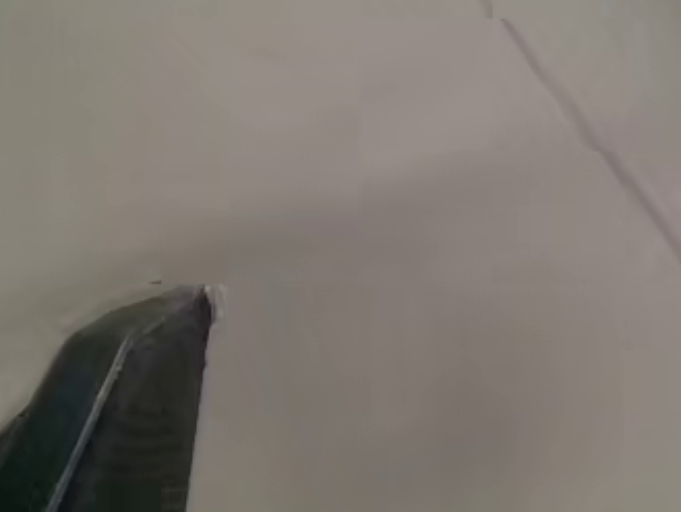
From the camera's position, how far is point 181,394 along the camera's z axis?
0.089 m

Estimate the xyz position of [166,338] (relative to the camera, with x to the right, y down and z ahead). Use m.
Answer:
(-0.018, 0.008, 0.083)

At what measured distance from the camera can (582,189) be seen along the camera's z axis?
0.243m

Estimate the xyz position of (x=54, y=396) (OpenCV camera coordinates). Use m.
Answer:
(-0.024, 0.012, 0.068)

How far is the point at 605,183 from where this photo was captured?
0.247m

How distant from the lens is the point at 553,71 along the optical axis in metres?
0.270

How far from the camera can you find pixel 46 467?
0.062 m

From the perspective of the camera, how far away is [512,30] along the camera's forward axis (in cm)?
27.6

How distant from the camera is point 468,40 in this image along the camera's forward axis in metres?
0.268

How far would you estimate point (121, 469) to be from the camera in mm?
69

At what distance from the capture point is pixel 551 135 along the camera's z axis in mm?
253
